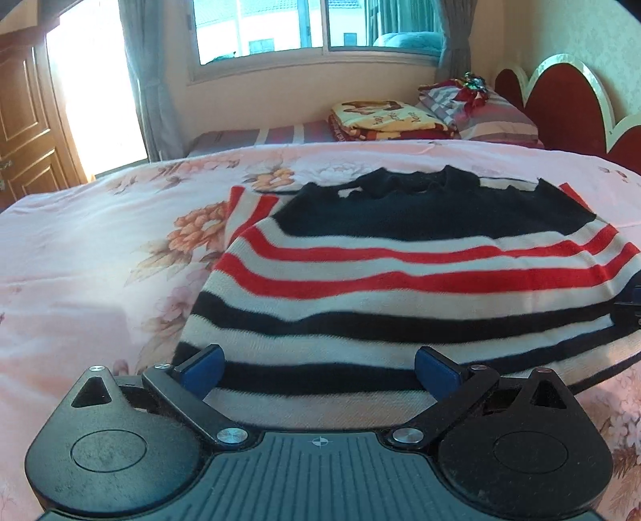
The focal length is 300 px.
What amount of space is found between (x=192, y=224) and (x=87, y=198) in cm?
31.6

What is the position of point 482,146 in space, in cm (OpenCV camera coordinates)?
(29.4, -24.1, 45.3)

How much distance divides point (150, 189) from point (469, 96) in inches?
54.60

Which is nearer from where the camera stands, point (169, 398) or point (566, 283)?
point (169, 398)

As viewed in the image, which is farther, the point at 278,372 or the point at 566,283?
the point at 566,283

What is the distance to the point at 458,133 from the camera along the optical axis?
114.8 cm

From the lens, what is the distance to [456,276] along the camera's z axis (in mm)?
183

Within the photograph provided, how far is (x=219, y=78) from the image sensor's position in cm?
145.2

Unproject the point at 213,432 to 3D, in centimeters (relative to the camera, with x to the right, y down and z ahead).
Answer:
(-2.6, 3.7, 6.2)

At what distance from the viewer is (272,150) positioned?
1.432 ft

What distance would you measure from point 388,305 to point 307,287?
0.054m

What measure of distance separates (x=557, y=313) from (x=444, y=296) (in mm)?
98

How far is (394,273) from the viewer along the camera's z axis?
0.195m

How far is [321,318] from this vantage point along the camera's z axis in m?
0.172

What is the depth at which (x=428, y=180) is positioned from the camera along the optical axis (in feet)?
1.101

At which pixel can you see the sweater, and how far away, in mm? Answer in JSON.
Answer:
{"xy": [400, 280], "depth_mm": 186}

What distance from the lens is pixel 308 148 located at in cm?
43.4

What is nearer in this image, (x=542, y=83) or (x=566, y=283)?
(x=566, y=283)
